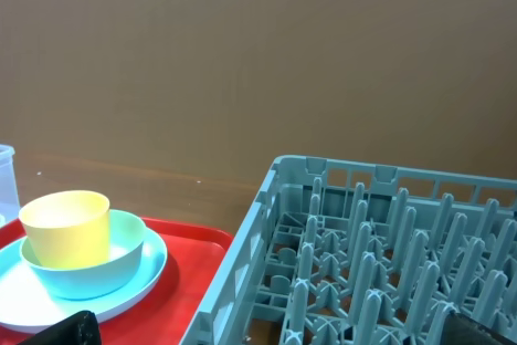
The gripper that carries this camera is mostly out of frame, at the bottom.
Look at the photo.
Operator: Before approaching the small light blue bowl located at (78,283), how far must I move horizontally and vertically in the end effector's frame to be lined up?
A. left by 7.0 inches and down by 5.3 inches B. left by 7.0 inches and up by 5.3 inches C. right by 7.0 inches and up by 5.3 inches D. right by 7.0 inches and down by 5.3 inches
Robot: A. left by 7.0 inches and down by 5.3 inches
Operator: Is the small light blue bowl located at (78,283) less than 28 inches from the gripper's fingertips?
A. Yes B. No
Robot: A. Yes
